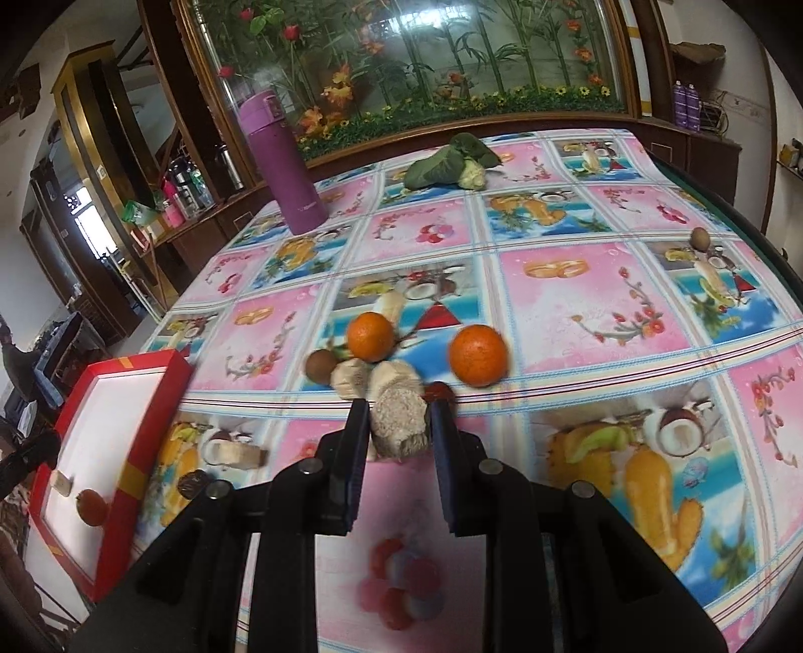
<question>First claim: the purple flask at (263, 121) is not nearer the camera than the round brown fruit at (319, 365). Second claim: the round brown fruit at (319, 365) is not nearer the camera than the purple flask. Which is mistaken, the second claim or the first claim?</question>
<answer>the second claim</answer>
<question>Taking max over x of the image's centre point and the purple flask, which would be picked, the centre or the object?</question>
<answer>the centre</answer>
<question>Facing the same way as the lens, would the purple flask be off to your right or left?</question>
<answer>left</answer>
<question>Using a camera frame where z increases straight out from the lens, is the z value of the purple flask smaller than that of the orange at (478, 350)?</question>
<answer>no</answer>
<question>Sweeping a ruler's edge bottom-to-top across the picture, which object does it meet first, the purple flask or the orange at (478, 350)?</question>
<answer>the orange</answer>
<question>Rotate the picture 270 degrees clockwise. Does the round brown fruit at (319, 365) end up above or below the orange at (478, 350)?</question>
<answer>below</answer>
